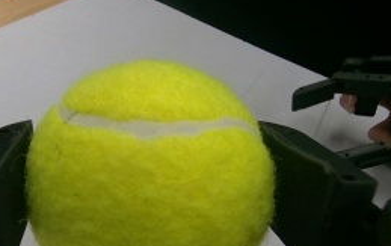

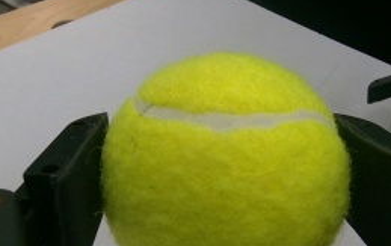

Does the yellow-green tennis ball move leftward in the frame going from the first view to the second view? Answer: no
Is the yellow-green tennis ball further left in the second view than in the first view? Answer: no
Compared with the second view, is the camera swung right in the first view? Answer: yes
